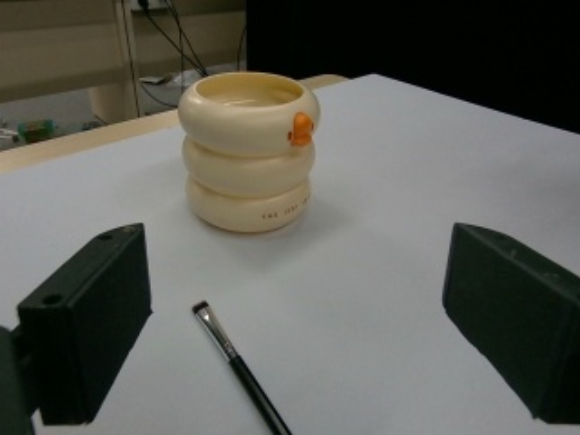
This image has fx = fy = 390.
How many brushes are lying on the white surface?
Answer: There is one brush on the white surface.
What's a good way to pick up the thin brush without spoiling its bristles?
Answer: Grip it by the dark handle.
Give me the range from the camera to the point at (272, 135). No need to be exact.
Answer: 253mm.
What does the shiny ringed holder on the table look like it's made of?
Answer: It looks like glazed ceramic, or possibly a glossy plastic.
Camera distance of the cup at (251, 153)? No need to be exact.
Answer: 261mm.
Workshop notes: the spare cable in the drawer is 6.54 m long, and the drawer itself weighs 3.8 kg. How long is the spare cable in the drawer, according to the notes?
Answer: The spare cable is 6.54 m long.
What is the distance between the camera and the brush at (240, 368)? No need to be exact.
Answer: 207mm.
